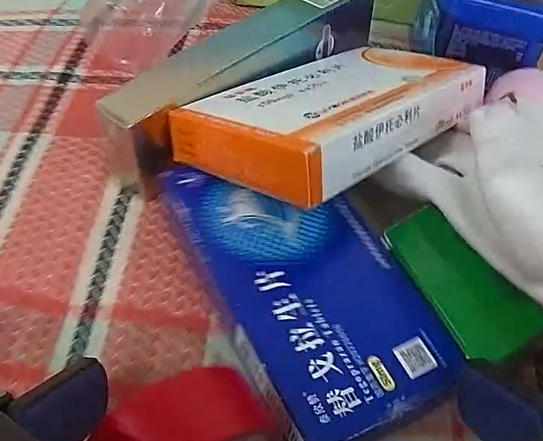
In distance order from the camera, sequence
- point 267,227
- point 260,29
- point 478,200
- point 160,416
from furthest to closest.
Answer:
point 260,29 → point 267,227 → point 478,200 → point 160,416

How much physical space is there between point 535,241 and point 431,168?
0.177 ft

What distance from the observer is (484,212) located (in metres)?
0.14

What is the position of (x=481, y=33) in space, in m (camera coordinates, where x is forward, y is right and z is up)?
(0.226, 0.094, 0.084)

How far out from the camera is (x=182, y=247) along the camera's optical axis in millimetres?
186

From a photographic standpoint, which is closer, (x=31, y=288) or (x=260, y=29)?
(x=31, y=288)

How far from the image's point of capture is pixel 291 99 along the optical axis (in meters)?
0.19

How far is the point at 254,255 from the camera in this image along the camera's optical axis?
0.17m

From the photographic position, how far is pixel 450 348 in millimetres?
150

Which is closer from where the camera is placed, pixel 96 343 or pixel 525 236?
pixel 525 236

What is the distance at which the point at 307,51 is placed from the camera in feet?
0.76

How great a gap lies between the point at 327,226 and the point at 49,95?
151 mm

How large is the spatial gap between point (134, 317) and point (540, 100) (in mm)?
160

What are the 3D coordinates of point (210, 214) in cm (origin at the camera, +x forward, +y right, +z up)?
(17.9, -2.0, 0.2)

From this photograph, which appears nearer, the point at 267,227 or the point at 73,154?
the point at 267,227

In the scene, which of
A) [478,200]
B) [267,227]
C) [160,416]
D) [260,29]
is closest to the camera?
[160,416]

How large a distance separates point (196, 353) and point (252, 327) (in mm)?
24

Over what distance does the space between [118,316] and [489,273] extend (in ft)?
0.39

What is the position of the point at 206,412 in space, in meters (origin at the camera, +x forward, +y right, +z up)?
(0.117, -0.014, -0.043)

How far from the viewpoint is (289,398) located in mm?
138

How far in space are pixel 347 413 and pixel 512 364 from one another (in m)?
0.07

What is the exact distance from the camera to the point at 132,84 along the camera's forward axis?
19.3 centimetres

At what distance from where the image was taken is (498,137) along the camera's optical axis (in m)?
0.16
